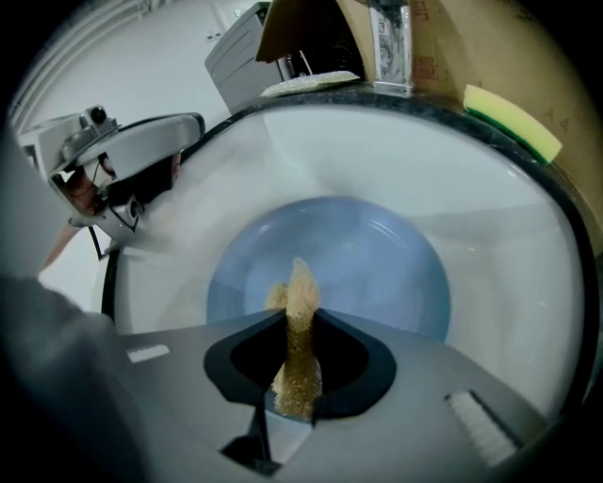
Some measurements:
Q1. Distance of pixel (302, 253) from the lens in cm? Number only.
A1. 20.0

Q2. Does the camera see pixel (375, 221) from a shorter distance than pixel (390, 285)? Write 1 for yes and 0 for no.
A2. 0

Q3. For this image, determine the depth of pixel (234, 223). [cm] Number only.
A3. 22.6

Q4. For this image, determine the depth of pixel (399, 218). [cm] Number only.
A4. 16.3

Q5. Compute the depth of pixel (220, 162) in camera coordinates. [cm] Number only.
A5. 20.8

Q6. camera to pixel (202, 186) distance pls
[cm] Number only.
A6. 20.2

